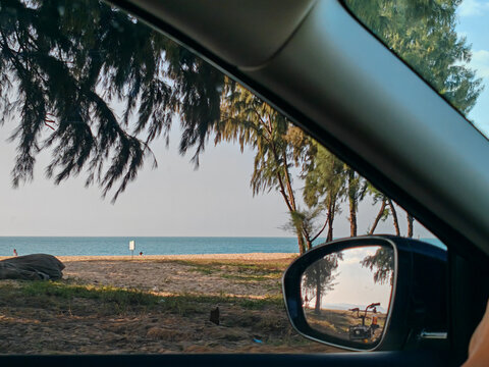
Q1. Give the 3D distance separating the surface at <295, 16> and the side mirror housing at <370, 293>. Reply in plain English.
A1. The Euclidean distance from the surface at <295, 16> to the side mirror housing at <370, 293> measures 0.437 m.

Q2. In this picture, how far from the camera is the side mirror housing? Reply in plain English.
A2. From where the picture was taken, the side mirror housing is about 1.168 m away.

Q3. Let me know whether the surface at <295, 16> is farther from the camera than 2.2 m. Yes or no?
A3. No.

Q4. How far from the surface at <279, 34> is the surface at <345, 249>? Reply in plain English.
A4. In the real scene, the surface at <345, 249> and the surface at <279, 34> are separated by 0.355 m, point to point.

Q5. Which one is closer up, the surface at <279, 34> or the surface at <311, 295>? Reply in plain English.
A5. Out of the surface at <279, 34> and the surface at <311, 295>, closest to the camera is the surface at <279, 34>.

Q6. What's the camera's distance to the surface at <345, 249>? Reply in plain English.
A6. The surface at <345, 249> lies at roughly 1.167 m from the camera.

